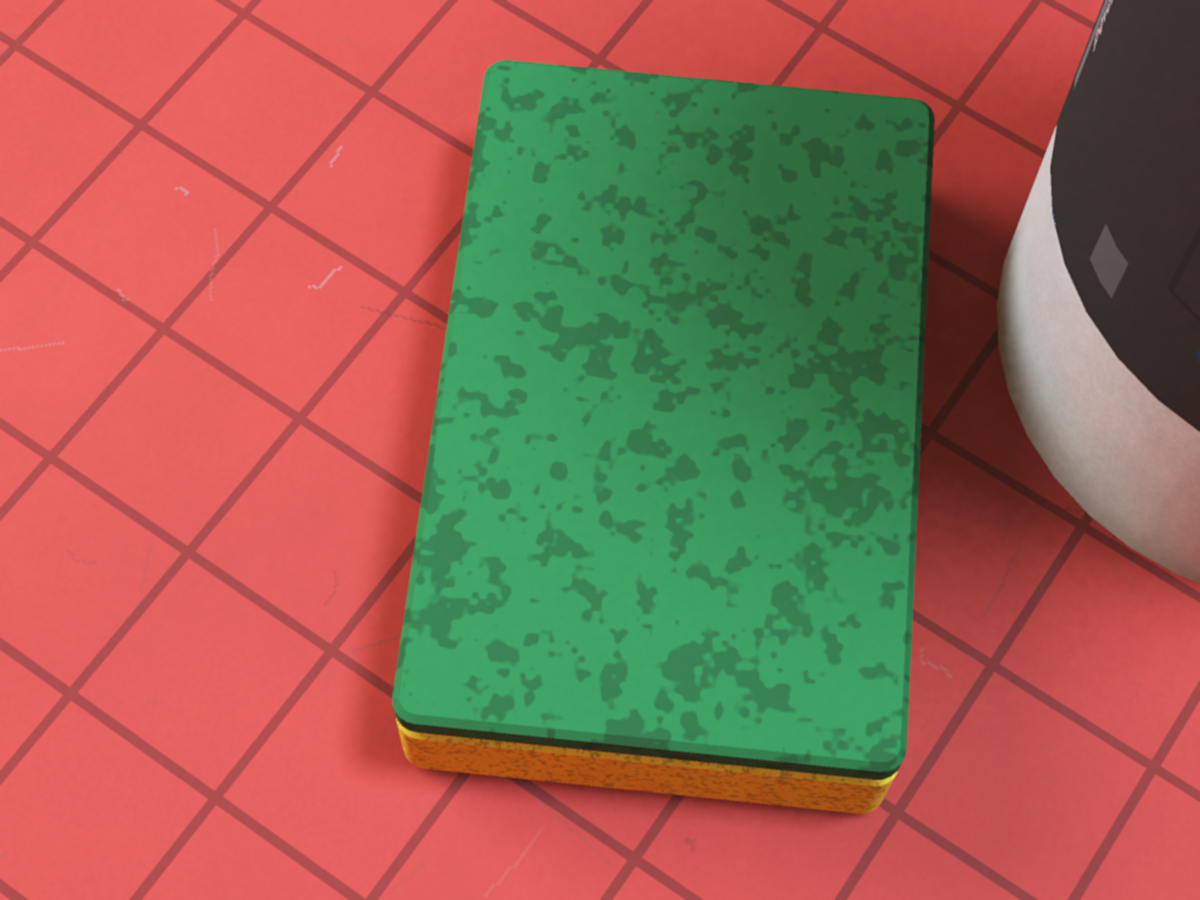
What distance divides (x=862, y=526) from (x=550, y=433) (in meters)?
0.04

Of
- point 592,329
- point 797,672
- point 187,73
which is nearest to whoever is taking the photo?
point 797,672

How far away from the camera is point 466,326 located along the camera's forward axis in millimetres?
302

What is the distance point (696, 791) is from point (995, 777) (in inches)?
1.69

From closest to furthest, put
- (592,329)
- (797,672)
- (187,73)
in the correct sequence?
1. (797,672)
2. (592,329)
3. (187,73)

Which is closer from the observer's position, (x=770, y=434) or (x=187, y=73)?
(x=770, y=434)

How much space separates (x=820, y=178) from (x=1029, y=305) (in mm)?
35

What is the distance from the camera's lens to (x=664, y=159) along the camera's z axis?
0.31m

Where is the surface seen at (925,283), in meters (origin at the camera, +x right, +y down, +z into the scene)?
(0.047, -0.024, 0.307)

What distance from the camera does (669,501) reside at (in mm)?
291

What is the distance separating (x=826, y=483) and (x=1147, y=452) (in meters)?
0.04

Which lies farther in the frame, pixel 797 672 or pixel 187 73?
pixel 187 73

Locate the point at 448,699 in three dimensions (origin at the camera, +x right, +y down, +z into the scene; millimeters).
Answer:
(-20, 33, 279)

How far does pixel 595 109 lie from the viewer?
1.040ft

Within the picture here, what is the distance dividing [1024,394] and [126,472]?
13.4 cm

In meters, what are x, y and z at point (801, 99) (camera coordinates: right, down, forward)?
(0.030, -0.052, 0.318)

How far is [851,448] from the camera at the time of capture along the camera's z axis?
29.5 centimetres

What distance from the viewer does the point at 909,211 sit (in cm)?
31.1

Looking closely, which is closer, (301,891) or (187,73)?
(301,891)

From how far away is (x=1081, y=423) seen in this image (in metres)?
0.30

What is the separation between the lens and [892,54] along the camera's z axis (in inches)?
13.82

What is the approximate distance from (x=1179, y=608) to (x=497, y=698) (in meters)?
0.10

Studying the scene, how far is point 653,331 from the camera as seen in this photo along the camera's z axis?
0.30 metres
